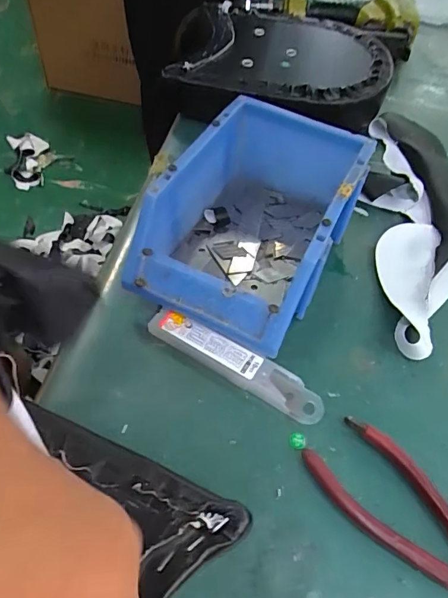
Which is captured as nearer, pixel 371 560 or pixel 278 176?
pixel 371 560

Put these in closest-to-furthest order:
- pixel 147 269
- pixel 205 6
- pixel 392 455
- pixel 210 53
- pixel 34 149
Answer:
1. pixel 392 455
2. pixel 147 269
3. pixel 210 53
4. pixel 205 6
5. pixel 34 149

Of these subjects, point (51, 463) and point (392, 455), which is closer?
point (51, 463)

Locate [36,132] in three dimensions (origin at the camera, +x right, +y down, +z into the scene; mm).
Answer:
(-632, -560, 1557)

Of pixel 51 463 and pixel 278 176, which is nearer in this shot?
pixel 51 463

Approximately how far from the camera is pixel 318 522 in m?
0.261

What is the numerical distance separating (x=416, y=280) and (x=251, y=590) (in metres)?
0.252

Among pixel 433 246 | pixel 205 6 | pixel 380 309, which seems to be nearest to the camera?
pixel 380 309

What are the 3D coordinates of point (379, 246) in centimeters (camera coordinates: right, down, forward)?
(13.0, -4.3, 38.6)

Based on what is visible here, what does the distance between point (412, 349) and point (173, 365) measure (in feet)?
0.532

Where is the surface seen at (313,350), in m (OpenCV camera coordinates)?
(0.064, 0.037, 0.330)

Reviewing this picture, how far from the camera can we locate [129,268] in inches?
12.48

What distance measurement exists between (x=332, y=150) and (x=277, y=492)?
265 mm

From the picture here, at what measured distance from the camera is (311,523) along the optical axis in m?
0.261

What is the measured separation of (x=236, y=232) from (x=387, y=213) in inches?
5.59

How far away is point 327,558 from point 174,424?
11.4 cm

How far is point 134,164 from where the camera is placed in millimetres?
1480

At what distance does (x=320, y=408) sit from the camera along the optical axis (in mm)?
304

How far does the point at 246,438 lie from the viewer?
28.7 centimetres

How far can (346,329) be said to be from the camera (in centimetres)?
34.3

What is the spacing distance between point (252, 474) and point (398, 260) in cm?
21.3

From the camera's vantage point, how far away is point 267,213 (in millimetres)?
400

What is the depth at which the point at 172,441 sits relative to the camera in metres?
0.285
